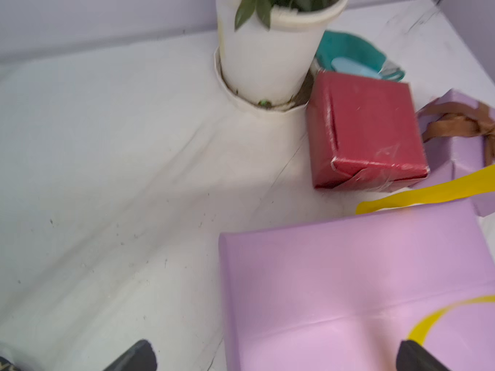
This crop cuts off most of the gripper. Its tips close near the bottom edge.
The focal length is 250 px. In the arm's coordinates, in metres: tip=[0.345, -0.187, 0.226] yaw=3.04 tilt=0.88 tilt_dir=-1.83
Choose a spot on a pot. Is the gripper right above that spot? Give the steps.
Pot: at (268, 56)
Where the gripper would land: (259, 342)
Offset right in the image ~ 0.005 m
Offset up in the image ~ 0.288 m
Image right, in the arm's axes = (cos(yaw), sin(yaw)) = (cos(3.04), sin(3.04)) = (-0.995, 0.101)
Image up, in the arm's axes = (-sin(yaw), cos(yaw)) = (-0.101, -0.995)
Move = offset right * image right + offset up * image up = 0.005 * (-0.995, 0.101) + 0.288 * (-0.101, -0.995) = (-0.034, -0.286) m
Target = tip + move = (0.345, -0.187) + (-0.034, -0.286) = (0.311, -0.473) m
Length of the move = sqrt((-0.034)**2 + (-0.286)**2) = 0.288 m
Lined up (within 0.02 m)? 0.288 >= 0.02, so no
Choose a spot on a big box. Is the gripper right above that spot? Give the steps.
Big box: at (353, 284)
Where the gripper would land: (259, 342)
Offset right in the image ~ 0.069 m
Offset up in the image ~ 0.036 m
Image right, in the arm's axes = (cos(yaw), sin(yaw)) = (cos(3.04), sin(3.04)) = (-0.995, 0.101)
Image up, in the arm's axes = (-sin(yaw), cos(yaw)) = (-0.101, -0.995)
Move = offset right * image right + offset up * image up = 0.069 * (-0.995, 0.101) + 0.036 * (-0.101, -0.995) = (-0.072, -0.029) m
Target = tip + move = (0.345, -0.187) + (-0.072, -0.029) = (0.273, -0.216) m
Length of the move = sqrt((-0.072)**2 + (-0.029)**2) = 0.078 m
Lined up (within 0.02 m)? 0.078 >= 0.02, so no
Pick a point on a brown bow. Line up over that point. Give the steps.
Brown bow: at (480, 128)
Where the gripper would land: (259, 342)
Offset right in the image ~ 0.304 m
Offset up in the image ~ 0.244 m
Image right, in the arm's axes = (cos(yaw), sin(yaw)) = (cos(3.04), sin(3.04)) = (-0.995, 0.101)
Image up, in the arm's axes = (-sin(yaw), cos(yaw)) = (-0.101, -0.995)
Move = offset right * image right + offset up * image up = 0.304 * (-0.995, 0.101) + 0.244 * (-0.101, -0.995) = (-0.327, -0.212) m
Target = tip + move = (0.345, -0.187) + (-0.327, -0.212) = (0.018, -0.399) m
Length of the move = sqrt((-0.327)**2 + (-0.212)**2) = 0.390 m
Lined up before the move (within 0.02 m)? 0.390 >= 0.02, so no
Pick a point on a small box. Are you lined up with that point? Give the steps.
Small box: at (460, 156)
Where the gripper would land: (259, 342)
Offset right in the image ~ 0.267 m
Offset up in the image ~ 0.201 m
Image right, in the arm's axes = (cos(yaw), sin(yaw)) = (cos(3.04), sin(3.04)) = (-0.995, 0.101)
Image up, in the arm's axes = (-sin(yaw), cos(yaw)) = (-0.101, -0.995)
Move = offset right * image right + offset up * image up = 0.267 * (-0.995, 0.101) + 0.201 * (-0.101, -0.995) = (-0.286, -0.173) m
Target = tip + move = (0.345, -0.187) + (-0.286, -0.173) = (0.059, -0.360) m
Length of the move = sqrt((-0.286)**2 + (-0.173)**2) = 0.334 m
Lined up (within 0.02 m)? 0.334 >= 0.02, so no
